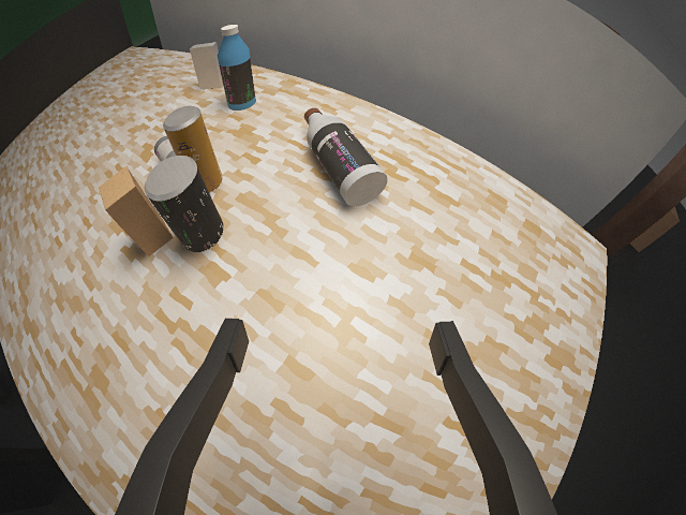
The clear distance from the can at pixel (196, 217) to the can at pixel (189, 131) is 0.04 m.
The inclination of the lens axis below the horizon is 63°.
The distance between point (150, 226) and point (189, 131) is 0.13 m.
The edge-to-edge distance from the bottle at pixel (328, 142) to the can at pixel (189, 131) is 0.14 m.
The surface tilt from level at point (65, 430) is 0°.
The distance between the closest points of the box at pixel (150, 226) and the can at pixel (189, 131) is 0.07 m.
